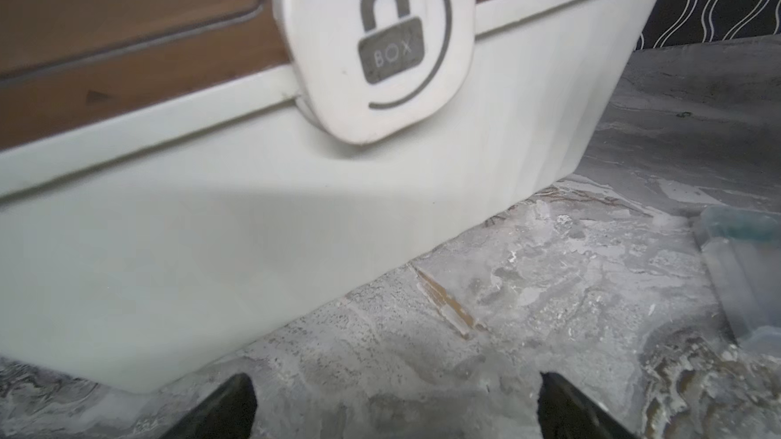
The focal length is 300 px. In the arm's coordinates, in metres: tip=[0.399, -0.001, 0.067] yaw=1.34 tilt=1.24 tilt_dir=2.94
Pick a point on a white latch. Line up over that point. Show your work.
White latch: at (379, 35)
Where the gripper would land: (410, 435)
Error right in the picture: about 0.004 m
Error up in the picture: about 0.053 m
Picture right, in the arm's axes = (cos(yaw), sin(yaw)) = (cos(1.34), sin(1.34)) = (0.229, 0.973)
Picture up, in the arm's axes = (-sin(yaw), cos(yaw)) = (-0.973, 0.229)
Move = error right * picture right + error up * picture up = 0.004 * (0.229, 0.973) + 0.053 * (-0.973, 0.229) = (-0.051, 0.016) m
New position = tip + move = (0.399, -0.001) + (-0.051, 0.016) = (0.348, 0.015) m
Length of the move = sqrt((-0.051)^2 + 0.016^2) = 0.053 m
Lined up before the move (within 0.02 m)? 0.053 >= 0.02, so no
